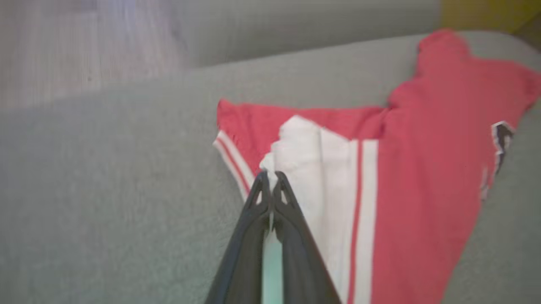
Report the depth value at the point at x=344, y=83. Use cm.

25

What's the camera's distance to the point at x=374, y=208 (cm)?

15

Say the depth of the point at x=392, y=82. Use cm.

26

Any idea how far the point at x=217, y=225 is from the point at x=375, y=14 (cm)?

53

